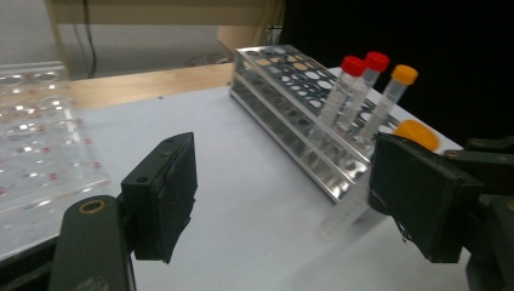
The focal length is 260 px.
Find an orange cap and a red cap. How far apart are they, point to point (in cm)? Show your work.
Orange cap: pixel (411, 130), depth ~ 13.4 cm
Red cap: pixel (352, 64), depth ~ 23.4 cm
Gap across the image ~ 6.4 cm
Depth gap = 23.4 - 13.4 = 10.0 cm
Total distance = sqrt(gap across the image**2 + depth gap**2) = sqrt(6.4**2 + 10.0**2) = 11.9 cm
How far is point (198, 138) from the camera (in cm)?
31.3
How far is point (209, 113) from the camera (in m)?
0.353
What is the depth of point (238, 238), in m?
0.232
